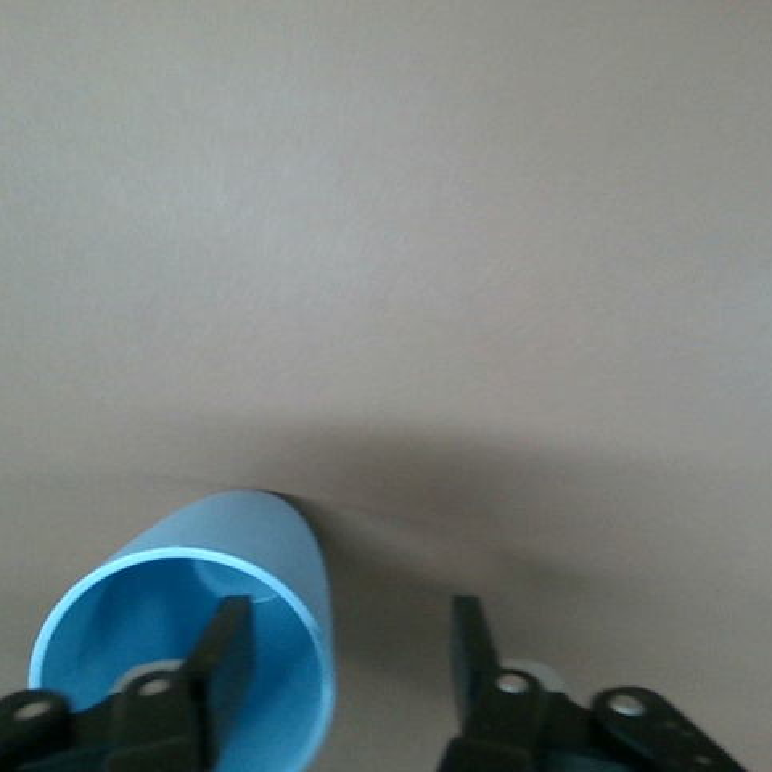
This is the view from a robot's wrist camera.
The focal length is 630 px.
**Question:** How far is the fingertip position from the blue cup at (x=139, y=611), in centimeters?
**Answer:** 8.6 centimeters, roughly.

